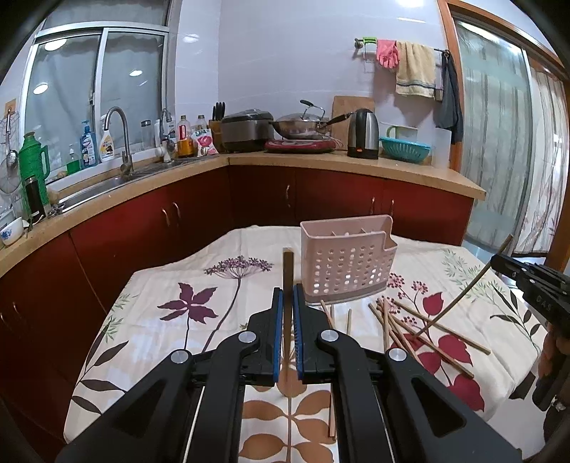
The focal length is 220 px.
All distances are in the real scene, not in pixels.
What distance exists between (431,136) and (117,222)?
1547 millimetres

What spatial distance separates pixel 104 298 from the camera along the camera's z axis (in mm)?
529

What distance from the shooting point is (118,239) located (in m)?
0.56

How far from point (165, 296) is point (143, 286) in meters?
0.08

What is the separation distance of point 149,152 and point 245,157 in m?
0.67

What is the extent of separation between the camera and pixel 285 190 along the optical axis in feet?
3.04

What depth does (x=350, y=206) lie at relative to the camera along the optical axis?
32.38 inches

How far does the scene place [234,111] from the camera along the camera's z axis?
56.33 inches

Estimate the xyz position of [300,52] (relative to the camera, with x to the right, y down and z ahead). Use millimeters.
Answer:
(94, -1231, 1040)

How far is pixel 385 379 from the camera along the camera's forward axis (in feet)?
0.19

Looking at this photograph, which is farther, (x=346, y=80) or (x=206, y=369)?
(x=346, y=80)

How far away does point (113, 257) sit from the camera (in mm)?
548

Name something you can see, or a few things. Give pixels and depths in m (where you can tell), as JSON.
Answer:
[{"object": "L-shaped counter", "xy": [321, 164], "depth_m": 0.798}, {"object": "sink", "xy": [107, 185]}, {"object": "pink perforated utensil holder", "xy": [347, 264], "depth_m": 0.358}, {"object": "flower-print tablecloth", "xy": [171, 321], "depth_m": 0.346}, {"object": "brown chopstick", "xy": [288, 271]}]

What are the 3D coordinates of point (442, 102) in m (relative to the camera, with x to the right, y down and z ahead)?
(0.847, -0.744, 0.775)

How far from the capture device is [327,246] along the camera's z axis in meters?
0.34

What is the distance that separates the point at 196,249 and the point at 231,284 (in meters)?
0.53

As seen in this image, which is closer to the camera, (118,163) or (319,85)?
(118,163)

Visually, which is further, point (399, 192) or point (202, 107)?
point (202, 107)
